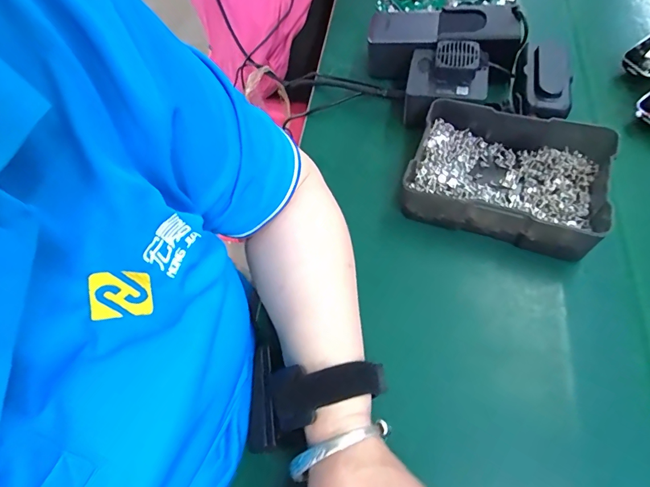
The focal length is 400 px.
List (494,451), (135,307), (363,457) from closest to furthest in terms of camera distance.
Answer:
(135,307) < (363,457) < (494,451)

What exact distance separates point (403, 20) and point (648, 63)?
10.83 inches

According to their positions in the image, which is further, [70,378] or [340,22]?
[340,22]

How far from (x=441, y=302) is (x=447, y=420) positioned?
92 mm

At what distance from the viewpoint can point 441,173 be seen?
14.70 inches

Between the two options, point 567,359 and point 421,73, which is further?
point 421,73

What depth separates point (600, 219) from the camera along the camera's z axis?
33.2 cm

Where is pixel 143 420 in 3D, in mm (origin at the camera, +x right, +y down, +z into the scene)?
(-91, 89, 200)

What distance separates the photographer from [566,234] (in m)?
0.306

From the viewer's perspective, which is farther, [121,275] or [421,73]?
[421,73]

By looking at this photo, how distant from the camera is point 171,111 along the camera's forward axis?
7.37 inches

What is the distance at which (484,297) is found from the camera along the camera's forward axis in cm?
33.1

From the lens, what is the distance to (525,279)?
0.333 metres

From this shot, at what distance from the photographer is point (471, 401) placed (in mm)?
308

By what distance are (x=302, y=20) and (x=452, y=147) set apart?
0.459 metres

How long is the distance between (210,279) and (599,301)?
307mm

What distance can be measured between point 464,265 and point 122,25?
0.969 feet

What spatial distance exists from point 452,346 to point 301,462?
158 mm

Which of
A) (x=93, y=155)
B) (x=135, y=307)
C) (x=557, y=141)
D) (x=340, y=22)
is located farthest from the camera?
(x=340, y=22)

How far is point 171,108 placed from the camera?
187 millimetres

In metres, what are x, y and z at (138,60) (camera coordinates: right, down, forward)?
(-0.083, -0.082, 0.177)

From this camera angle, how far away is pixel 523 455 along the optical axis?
0.285 metres

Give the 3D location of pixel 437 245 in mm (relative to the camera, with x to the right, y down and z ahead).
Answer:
(102, 2, 358)
